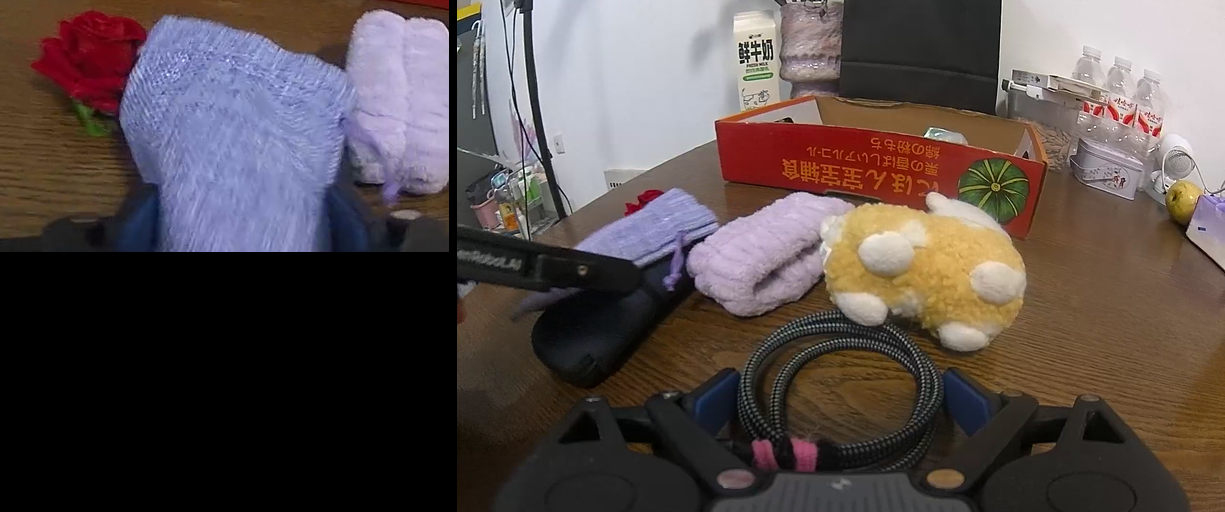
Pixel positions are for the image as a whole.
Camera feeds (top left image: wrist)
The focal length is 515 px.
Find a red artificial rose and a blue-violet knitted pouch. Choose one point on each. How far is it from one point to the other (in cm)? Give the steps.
Red artificial rose: at (88, 51), depth ≈ 20.8 cm
Blue-violet knitted pouch: at (238, 133), depth ≈ 15.6 cm
Gap in the image plane ≈ 6.9 cm
Depth gap = 20.8 - 15.6 = 5.2 cm
Distance = √(gap in the image plane² + depth gap²) = √(6.9² + 5.2²) = 8.6 cm
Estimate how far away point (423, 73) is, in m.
0.225
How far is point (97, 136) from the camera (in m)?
0.216
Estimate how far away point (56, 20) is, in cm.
27.7
